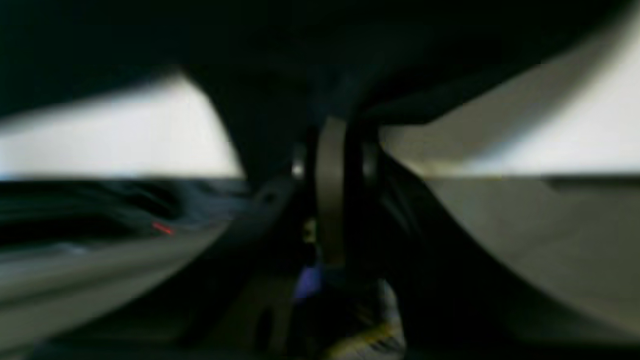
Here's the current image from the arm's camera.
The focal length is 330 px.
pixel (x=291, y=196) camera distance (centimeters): 8.6
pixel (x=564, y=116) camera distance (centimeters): 14.0
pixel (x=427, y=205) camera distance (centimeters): 7.6
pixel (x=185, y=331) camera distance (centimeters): 5.0
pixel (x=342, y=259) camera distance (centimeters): 10.1
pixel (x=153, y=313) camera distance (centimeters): 5.4
